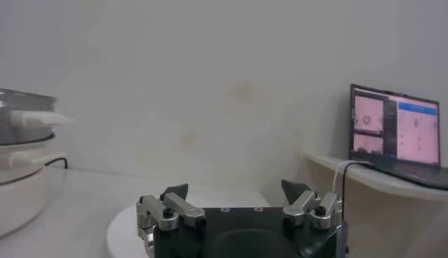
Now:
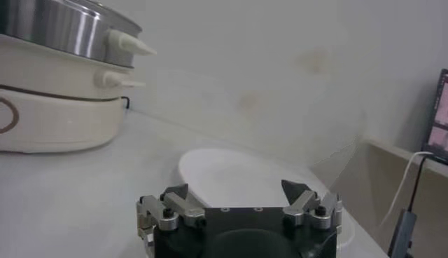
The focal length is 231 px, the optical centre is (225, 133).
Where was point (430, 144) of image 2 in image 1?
[355, 149]
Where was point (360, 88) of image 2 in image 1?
[288, 111]
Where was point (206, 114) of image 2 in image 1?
[150, 159]
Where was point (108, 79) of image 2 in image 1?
[16, 160]
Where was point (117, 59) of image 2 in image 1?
[28, 136]
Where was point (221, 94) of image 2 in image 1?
[161, 137]
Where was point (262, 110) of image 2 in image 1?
[204, 145]
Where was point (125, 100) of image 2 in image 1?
[61, 161]
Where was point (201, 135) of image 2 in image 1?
[147, 181]
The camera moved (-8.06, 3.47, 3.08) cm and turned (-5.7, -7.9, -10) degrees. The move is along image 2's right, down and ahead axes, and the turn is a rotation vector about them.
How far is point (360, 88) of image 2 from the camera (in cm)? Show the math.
Match in image 1: (288, 111)
Lens distortion: small
Corrected for the turn = (288, 111) rotated by (5.7, 7.9, 10) degrees = (330, 101)
Parallax in x = 330 - 360 = -30 px
Pixels from centre = 330 - 225 = 105 px
Depth = (focal length * move right - pixels from centre * move ahead) / parallax = (231 * (-8.06) - 105 * 3.08) / (-30) = (-1861.86 - 323.4) / (-30) = -2185.26 / (-30) = 72.8 cm
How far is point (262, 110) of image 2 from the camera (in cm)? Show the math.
Match in image 1: (204, 145)
Lens distortion: small
Corrected for the turn = (204, 145) rotated by (5.7, 7.9, 10) degrees = (236, 121)
Parallax in x = 236 - 262 = -26 px
Pixels from centre = 236 - 225 = 11 px
Depth = (focal length * move right - pixels from centre * move ahead) / parallax = (231 * (-8.06) - 11 * 3.08) / (-26) = (-1861.86 - 33.88) / (-26) = -1895.74 / (-26) = 72.9 cm
